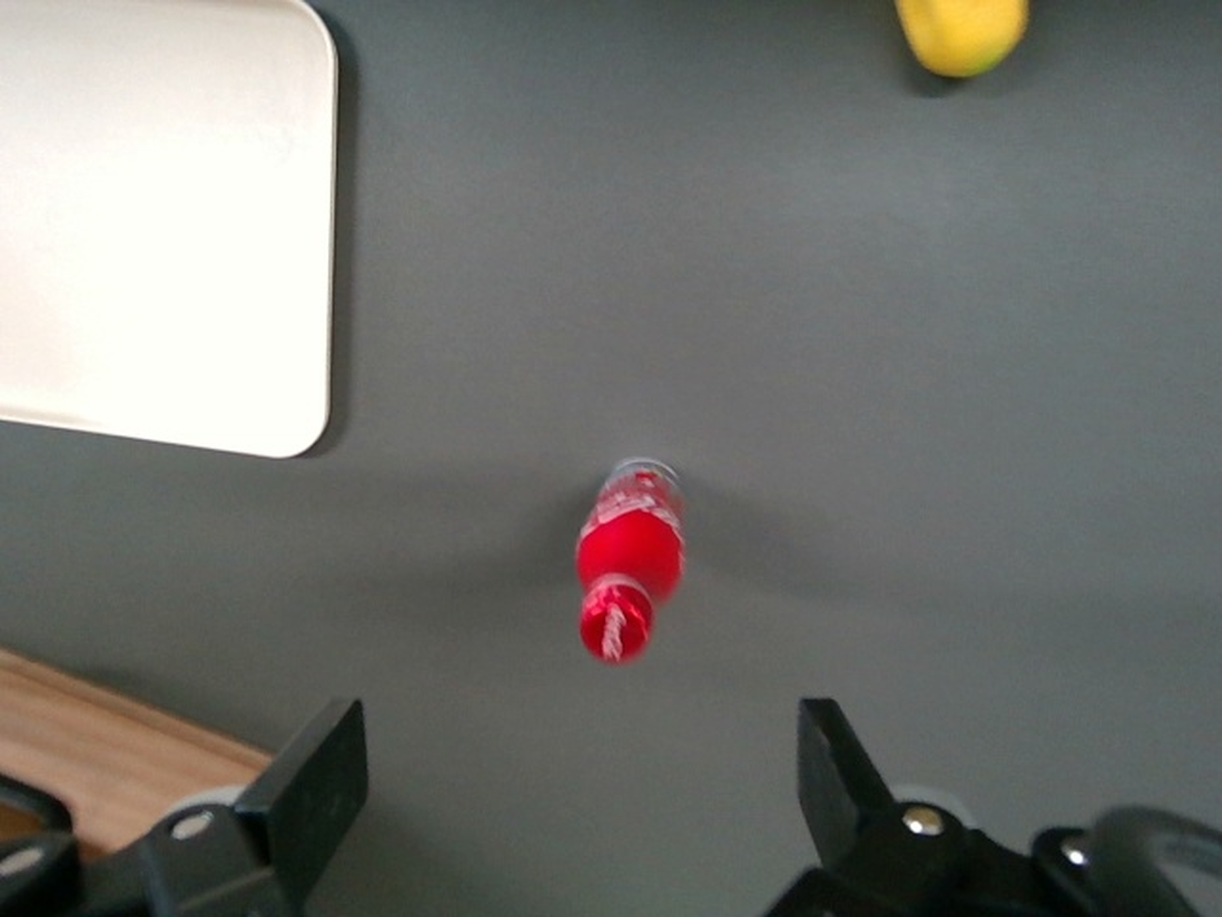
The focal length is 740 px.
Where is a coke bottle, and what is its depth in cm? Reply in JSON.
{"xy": [631, 543], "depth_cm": 32.2}
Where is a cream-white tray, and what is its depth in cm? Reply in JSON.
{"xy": [167, 125], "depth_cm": 43.2}
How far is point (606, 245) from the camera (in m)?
0.43
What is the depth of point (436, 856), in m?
0.53
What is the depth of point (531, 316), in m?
0.44
